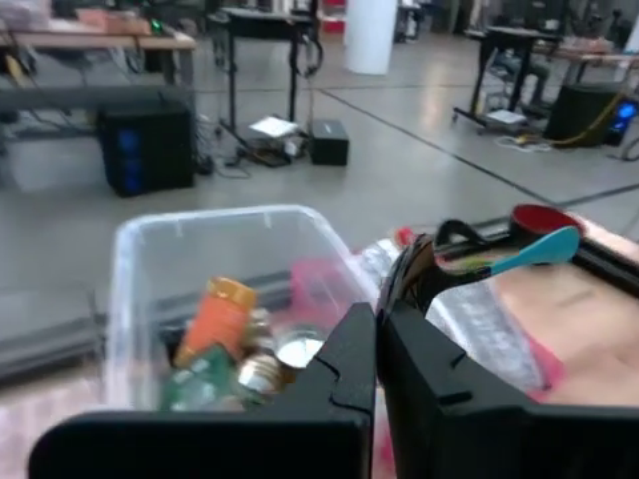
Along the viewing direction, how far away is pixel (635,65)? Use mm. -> 4317 millimetres
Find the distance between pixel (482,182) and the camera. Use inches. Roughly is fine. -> 125 inches
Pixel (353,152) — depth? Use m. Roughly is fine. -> 3.52 metres
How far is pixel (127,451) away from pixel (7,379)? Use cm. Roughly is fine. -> 47 centimetres
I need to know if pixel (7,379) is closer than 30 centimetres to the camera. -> no
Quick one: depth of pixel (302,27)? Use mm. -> 3049 millimetres
